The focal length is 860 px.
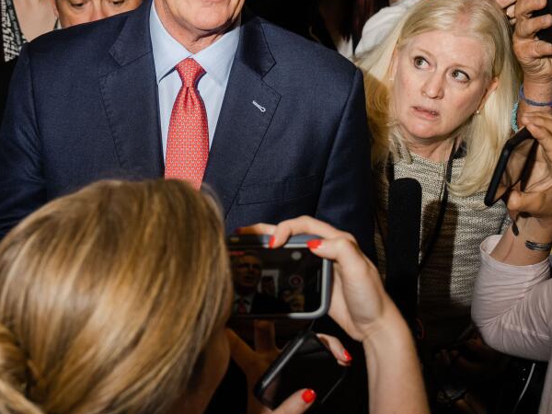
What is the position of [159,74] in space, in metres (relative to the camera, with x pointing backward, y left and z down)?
(-1.91, 0.26, -0.30)

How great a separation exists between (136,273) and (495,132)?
164 cm

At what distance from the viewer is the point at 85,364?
1.04m

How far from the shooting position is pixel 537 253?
6.24ft

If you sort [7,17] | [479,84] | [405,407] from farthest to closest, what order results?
[7,17] → [479,84] → [405,407]

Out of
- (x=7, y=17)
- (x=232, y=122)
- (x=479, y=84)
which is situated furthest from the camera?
(x=7, y=17)

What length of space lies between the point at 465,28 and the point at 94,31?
1.04 m

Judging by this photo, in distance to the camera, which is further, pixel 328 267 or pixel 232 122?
pixel 232 122

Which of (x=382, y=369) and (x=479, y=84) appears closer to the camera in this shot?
(x=382, y=369)

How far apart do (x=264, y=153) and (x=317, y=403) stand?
0.58 meters

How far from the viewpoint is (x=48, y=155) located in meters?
1.87

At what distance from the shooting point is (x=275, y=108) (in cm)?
189

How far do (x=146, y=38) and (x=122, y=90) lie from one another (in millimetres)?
140

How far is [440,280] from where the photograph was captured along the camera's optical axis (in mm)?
2395

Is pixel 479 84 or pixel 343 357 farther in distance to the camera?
pixel 479 84

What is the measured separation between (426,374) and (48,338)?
1.18 meters

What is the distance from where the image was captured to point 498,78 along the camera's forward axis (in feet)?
8.18

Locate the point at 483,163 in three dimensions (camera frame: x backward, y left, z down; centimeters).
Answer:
(-243, -57, -12)

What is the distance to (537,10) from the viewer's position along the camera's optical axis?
7.39ft

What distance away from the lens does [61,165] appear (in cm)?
186

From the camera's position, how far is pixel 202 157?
6.21 feet

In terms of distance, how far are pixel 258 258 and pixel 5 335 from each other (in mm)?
478

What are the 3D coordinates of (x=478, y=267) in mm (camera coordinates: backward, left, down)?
(-2432, -557, 165)
